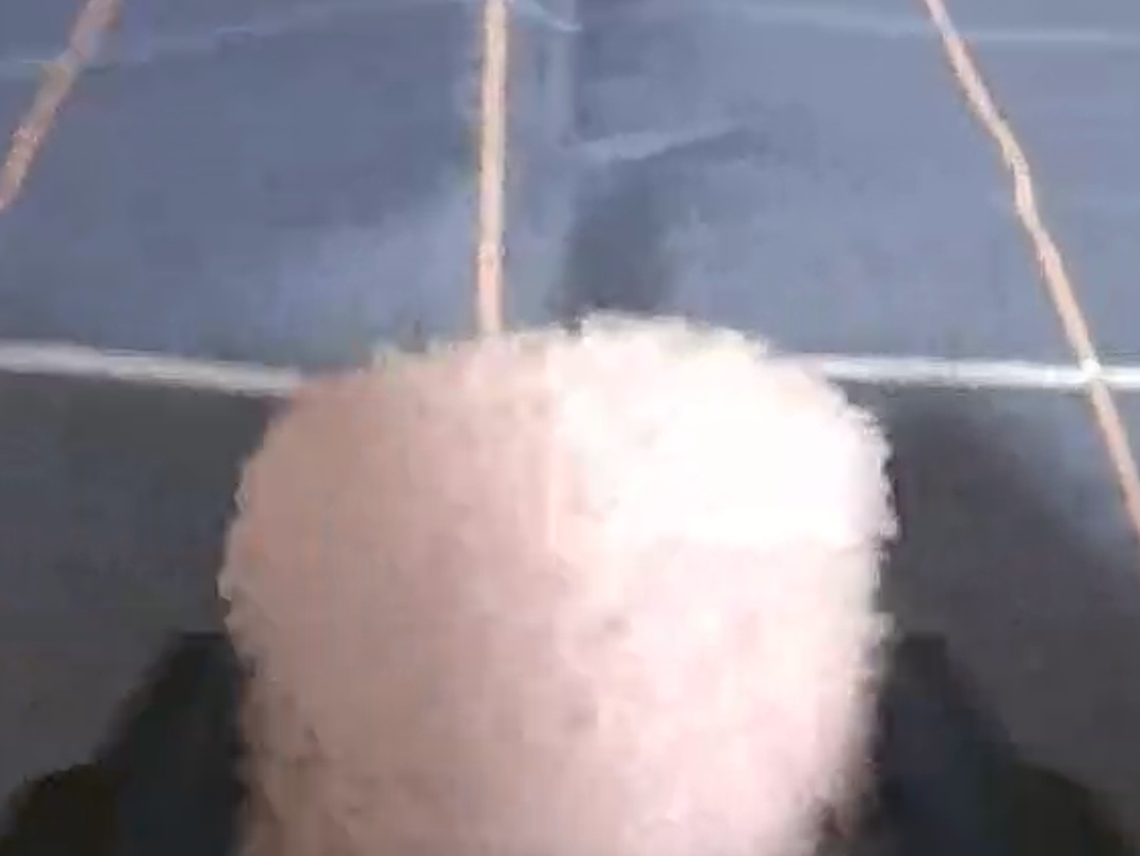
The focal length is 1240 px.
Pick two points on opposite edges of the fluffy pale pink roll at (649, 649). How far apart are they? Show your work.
Physical size ≈ 6.0 cm
Edge pixels: (250, 674), (881, 635)
Size in pixels = √((881 − 250)² + (674 − 635)²) = 632 px
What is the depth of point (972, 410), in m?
0.166
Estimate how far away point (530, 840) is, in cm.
10.1
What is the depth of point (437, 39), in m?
0.226
